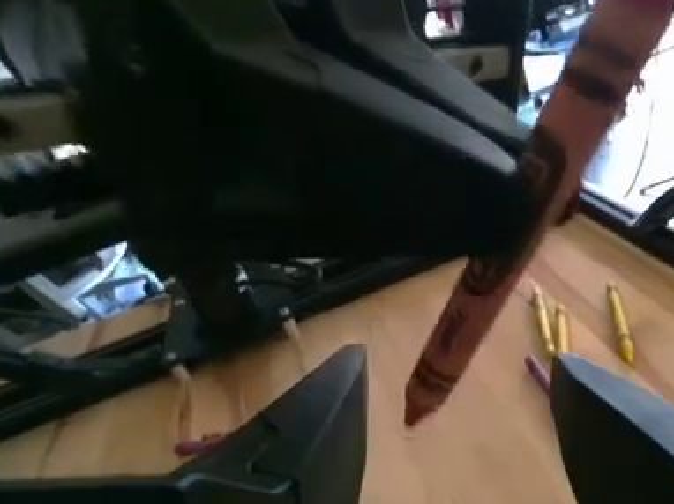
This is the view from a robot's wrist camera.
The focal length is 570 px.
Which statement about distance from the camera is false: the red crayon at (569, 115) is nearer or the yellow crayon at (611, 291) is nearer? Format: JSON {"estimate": "the yellow crayon is nearer"}
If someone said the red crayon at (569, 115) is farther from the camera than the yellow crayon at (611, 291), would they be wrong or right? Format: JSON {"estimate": "wrong"}
